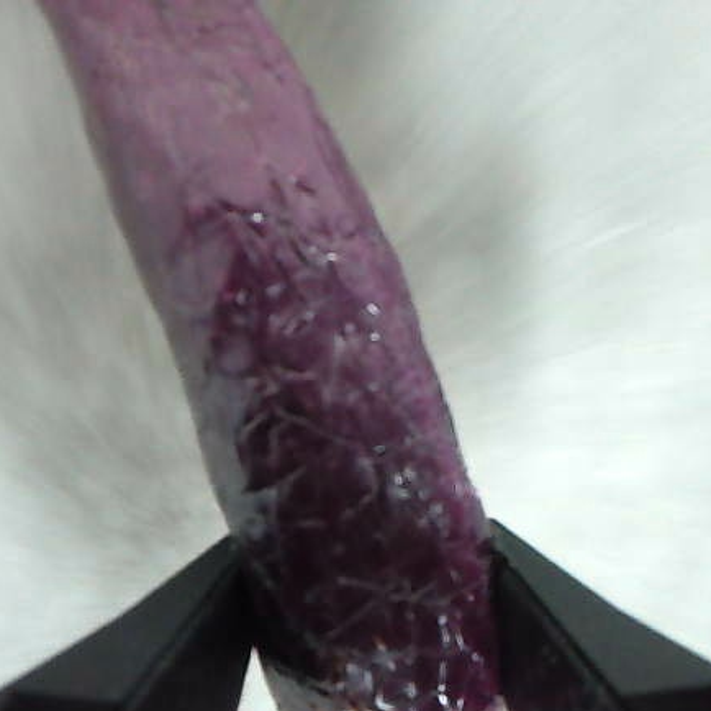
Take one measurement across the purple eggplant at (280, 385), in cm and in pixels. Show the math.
Physical size ≈ 3.2 cm
Opposite edges: (196, 414), (420, 339)
Size in the image = √((420 - 196)² + (414 - 339)²) = 236 px
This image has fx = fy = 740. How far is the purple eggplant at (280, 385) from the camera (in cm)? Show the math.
Distance = focal length × physical size / size in the image = 740 × 3.2 / 236 = 10.0 cm
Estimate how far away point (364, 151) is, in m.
0.176
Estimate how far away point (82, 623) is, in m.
0.174
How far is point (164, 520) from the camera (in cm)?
17.5
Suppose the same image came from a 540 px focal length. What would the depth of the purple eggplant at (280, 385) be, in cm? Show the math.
Distance = focal length × physical size / size in the image = 540 × 3.2 / 236 = 7.3 cm
